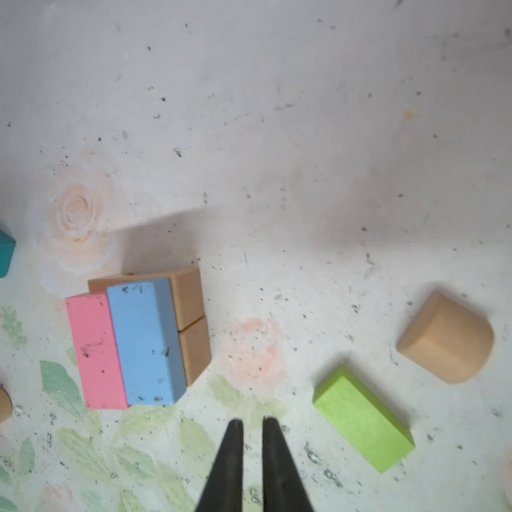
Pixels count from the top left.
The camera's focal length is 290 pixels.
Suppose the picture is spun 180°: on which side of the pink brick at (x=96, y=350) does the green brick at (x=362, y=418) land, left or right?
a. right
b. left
b.
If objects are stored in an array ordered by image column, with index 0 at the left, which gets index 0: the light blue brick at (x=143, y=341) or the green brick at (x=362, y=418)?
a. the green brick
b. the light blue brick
b.
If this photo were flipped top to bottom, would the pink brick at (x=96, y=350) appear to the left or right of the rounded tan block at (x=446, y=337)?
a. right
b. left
b.
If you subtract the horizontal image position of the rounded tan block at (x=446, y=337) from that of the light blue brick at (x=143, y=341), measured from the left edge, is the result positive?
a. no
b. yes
a.
